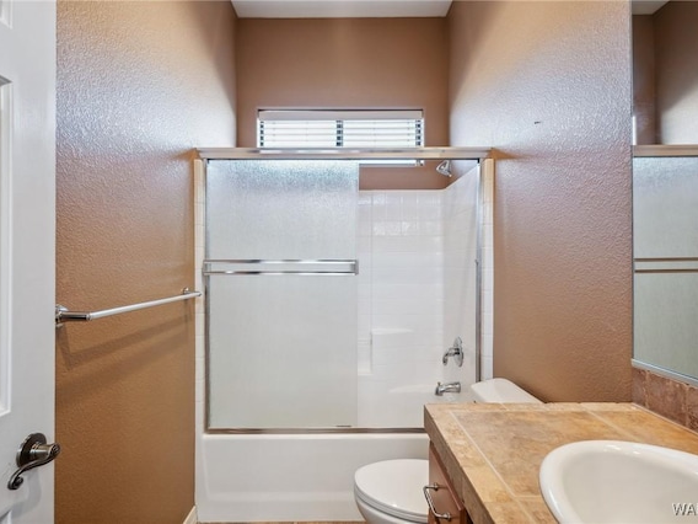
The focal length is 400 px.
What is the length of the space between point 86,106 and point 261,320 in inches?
47.9

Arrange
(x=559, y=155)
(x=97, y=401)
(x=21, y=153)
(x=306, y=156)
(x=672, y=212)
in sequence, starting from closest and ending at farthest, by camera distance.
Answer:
(x=21, y=153)
(x=672, y=212)
(x=97, y=401)
(x=559, y=155)
(x=306, y=156)

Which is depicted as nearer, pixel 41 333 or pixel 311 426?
pixel 41 333

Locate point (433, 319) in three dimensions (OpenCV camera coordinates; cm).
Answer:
(60, 41, 282)

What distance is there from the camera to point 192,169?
1944 millimetres

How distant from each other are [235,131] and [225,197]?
105 cm

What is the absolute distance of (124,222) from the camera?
1.29 m

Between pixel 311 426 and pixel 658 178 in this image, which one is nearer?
pixel 658 178

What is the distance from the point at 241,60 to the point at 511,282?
244cm

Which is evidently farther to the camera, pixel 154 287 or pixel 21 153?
pixel 154 287

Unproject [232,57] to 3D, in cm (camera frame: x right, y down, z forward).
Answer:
(-81, -142, 275)

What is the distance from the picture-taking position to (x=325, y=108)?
2.92 m

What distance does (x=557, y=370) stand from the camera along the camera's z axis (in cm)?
134

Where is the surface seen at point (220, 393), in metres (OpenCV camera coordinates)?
(-0.65, 0.66, 2.01)

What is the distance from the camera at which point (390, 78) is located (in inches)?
114

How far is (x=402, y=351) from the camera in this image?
278 centimetres

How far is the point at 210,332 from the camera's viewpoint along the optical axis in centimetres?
200

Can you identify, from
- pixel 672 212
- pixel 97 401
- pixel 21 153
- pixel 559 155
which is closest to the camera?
pixel 21 153

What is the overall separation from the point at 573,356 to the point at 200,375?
5.36 ft

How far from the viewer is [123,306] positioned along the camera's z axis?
1209mm

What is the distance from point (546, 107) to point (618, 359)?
2.98 ft

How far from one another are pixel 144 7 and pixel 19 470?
1476 mm

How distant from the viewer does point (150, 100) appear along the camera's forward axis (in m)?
1.47
